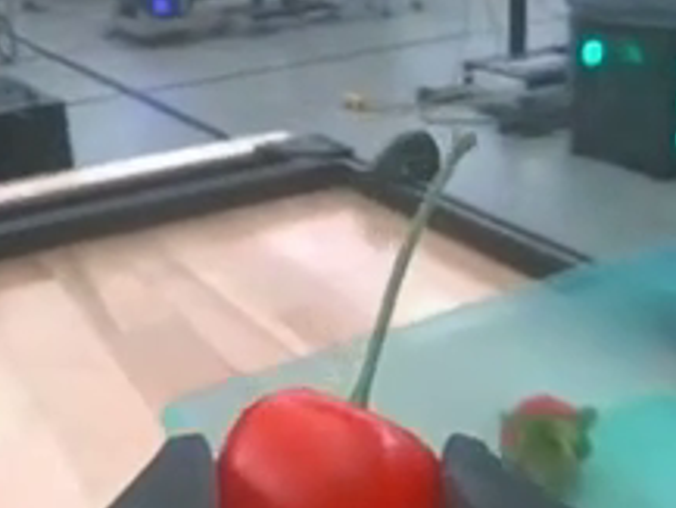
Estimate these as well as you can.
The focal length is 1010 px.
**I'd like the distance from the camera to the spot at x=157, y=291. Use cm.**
The spot at x=157, y=291 sits about 61.5 centimeters away.

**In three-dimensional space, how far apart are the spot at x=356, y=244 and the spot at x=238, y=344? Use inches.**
My estimate is 6.3 inches.

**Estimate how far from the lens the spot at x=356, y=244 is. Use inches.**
Roughly 26.5 inches from the viewpoint.

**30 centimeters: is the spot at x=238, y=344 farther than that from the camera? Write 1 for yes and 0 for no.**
1

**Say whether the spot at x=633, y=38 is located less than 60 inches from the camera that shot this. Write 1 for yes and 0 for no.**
0

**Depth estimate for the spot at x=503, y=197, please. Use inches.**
Depth: 135.4 inches.

